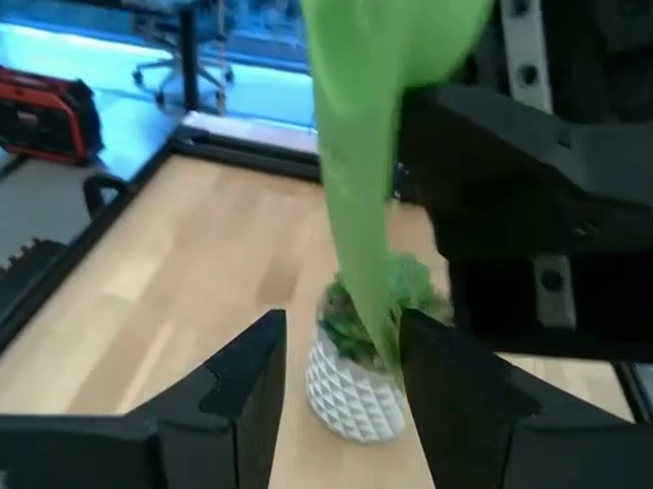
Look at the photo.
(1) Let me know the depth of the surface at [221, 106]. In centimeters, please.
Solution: 276.6 cm.
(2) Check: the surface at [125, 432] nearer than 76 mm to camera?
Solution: yes
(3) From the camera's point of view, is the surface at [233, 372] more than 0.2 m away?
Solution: no
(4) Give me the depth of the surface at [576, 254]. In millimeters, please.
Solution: I'd estimate 126 mm.
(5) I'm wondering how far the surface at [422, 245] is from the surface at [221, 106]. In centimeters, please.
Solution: I get 237.5 cm.
